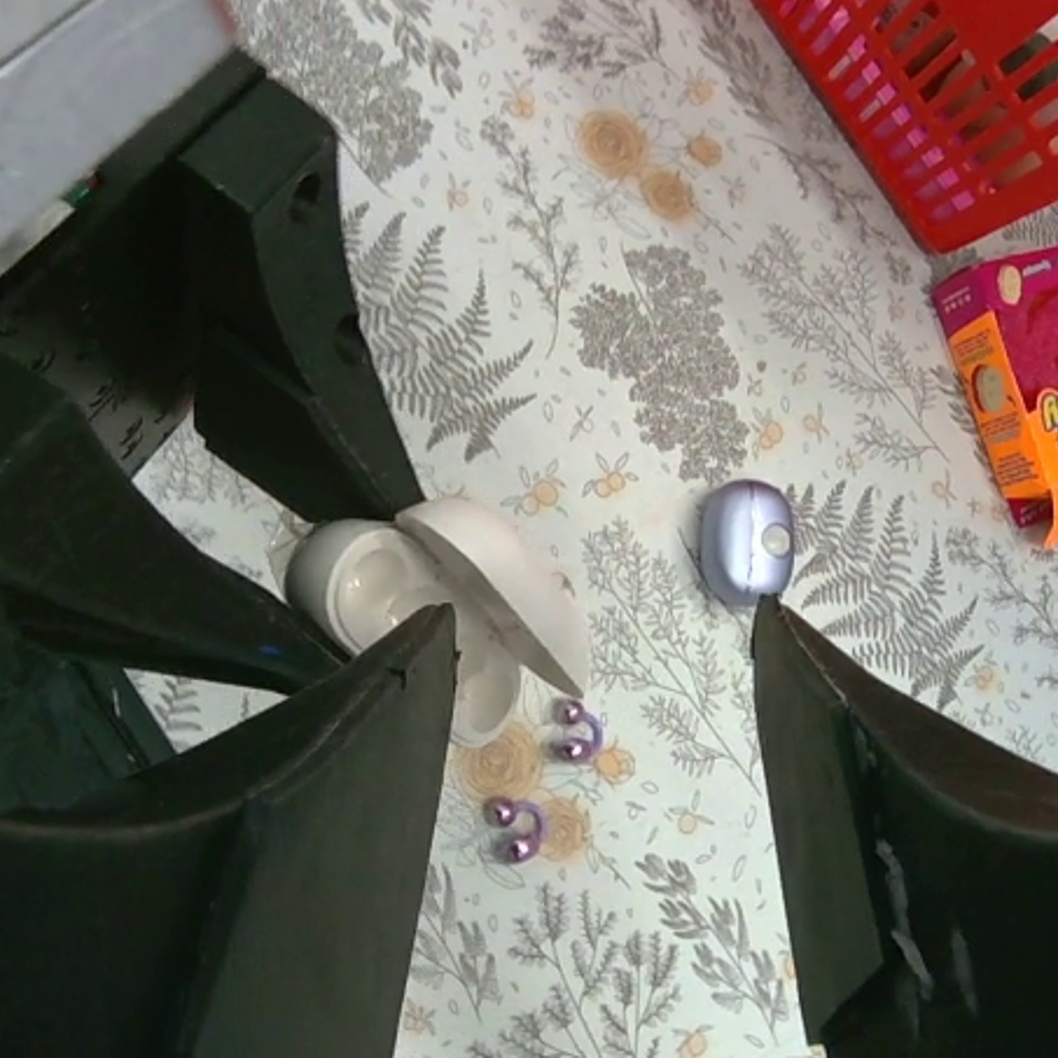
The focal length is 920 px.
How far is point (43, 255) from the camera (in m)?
0.111
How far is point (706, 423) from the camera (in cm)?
48.4
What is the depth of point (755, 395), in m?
0.497
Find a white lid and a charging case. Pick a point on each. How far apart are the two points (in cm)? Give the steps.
White lid: pixel (475, 543), depth ≈ 17.7 cm
Charging case: pixel (360, 578), depth ≈ 17.5 cm
Offset in the image plane ≈ 2.3 cm
Depth offset = 17.7 - 17.5 = 0.2 cm
Distance = √(offset in the image plane² + depth offset²) = √(2.3² + 0.2²) = 2.3 cm
